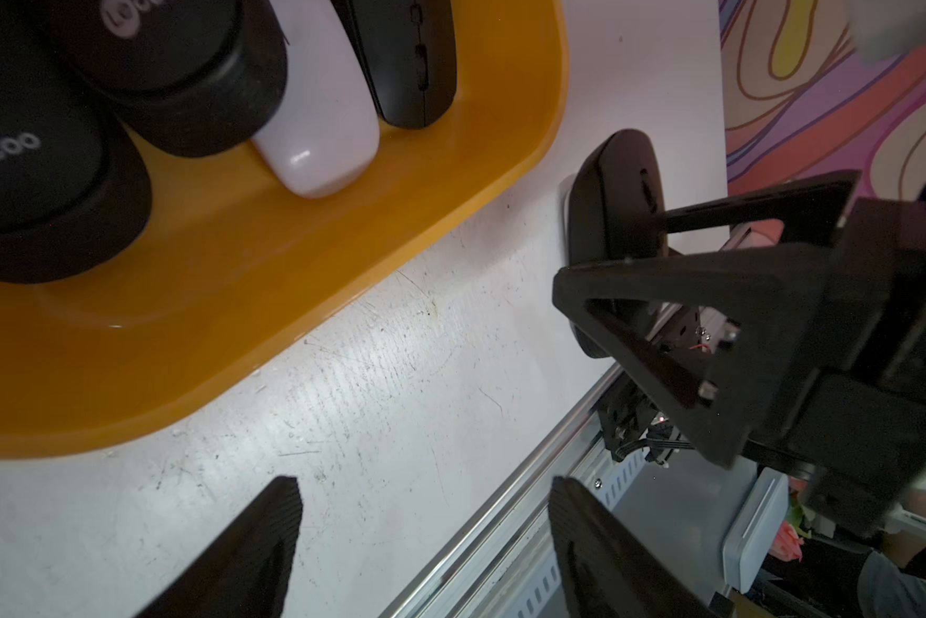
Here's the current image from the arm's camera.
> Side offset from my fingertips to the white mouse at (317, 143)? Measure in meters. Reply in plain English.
With respect to the gripper tips, the lateral displacement of the white mouse at (317, 143) is 0.043 m to the left.
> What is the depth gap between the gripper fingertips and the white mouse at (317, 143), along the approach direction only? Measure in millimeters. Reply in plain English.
In the pointing direction, the distance still to close between the jaws and the white mouse at (317, 143) is 94 mm.
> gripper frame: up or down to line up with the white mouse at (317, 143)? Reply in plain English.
For pointing at the white mouse at (317, 143), the required vertical shift in the tool frame is up.
